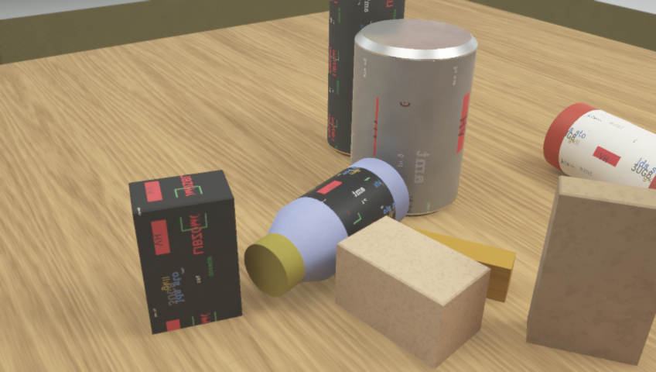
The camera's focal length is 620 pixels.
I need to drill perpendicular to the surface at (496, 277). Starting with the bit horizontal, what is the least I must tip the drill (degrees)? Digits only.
0
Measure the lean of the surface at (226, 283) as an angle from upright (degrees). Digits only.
0
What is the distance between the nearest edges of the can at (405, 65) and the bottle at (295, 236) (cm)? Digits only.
0.9
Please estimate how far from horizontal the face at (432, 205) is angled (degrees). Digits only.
90
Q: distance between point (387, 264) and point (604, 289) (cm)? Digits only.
9.6
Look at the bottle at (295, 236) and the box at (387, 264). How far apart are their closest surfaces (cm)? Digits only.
0.5
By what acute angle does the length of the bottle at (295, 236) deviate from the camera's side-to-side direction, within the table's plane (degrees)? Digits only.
52
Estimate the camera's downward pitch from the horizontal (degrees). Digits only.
30
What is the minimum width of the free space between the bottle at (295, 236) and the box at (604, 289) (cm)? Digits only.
8.8
